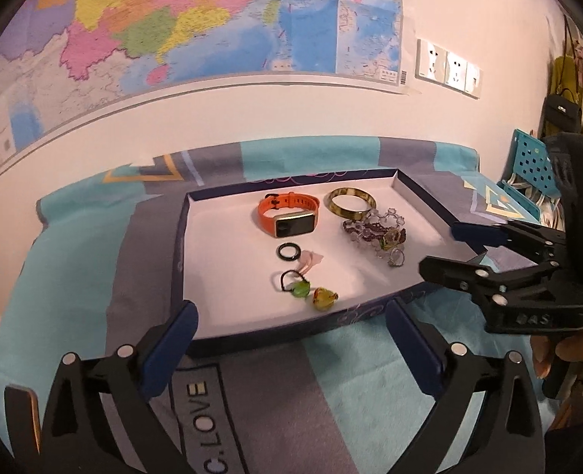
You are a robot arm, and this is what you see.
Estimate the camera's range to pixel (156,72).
23.7 cm
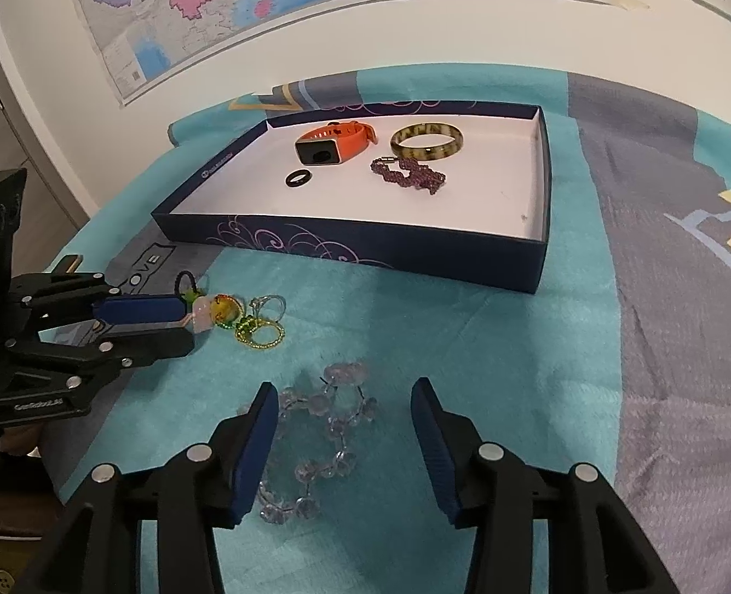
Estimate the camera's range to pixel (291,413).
13.7 cm
